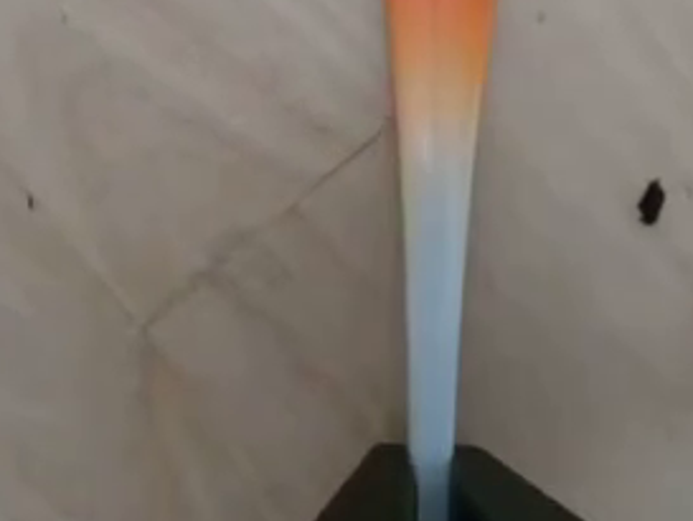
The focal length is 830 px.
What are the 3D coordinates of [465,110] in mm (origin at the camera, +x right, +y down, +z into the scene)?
(14, -17, 98)

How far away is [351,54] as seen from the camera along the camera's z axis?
0.099 metres

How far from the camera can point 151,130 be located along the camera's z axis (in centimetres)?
10.0

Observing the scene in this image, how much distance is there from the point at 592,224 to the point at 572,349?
0.016 m

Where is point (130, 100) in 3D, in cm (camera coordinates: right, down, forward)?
(-2.6, -1.9, 10.0)

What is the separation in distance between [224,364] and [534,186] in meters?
0.044

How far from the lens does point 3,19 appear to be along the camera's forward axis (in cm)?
9.9

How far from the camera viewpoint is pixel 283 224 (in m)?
0.101

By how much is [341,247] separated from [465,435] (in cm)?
2.9

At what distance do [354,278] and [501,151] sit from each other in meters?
0.023

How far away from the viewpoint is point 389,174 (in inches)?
3.96

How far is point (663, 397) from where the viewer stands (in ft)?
0.339

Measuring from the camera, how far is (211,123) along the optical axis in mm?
100

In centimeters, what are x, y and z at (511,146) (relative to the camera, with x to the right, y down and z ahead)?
(2.0, -1.4, 10.0)

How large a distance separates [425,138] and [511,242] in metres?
0.017

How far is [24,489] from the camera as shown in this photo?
0.106 m

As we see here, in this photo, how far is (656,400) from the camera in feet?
0.339
